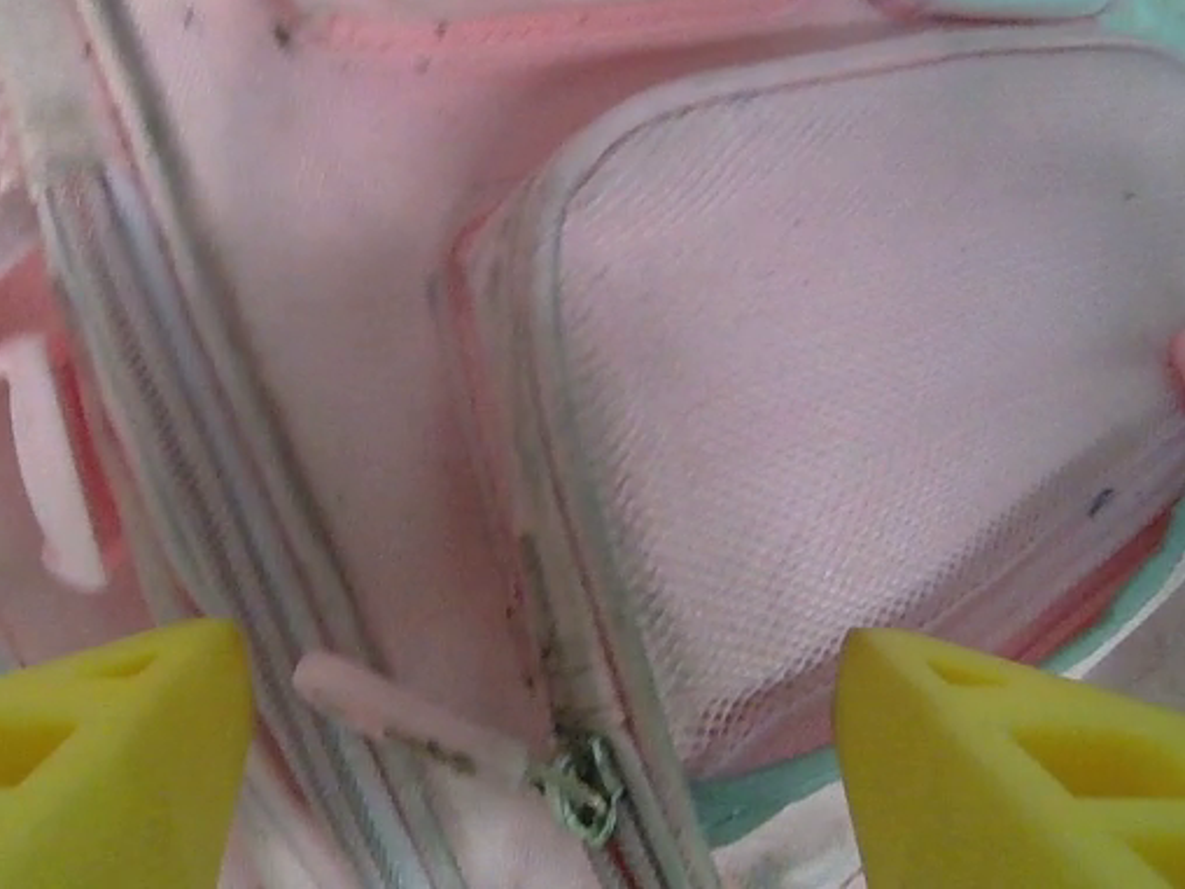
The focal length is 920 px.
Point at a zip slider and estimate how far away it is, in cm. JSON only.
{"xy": [579, 782], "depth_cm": 10.9}
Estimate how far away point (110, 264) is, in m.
0.117
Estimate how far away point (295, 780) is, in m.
0.121
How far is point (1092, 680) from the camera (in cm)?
16.5
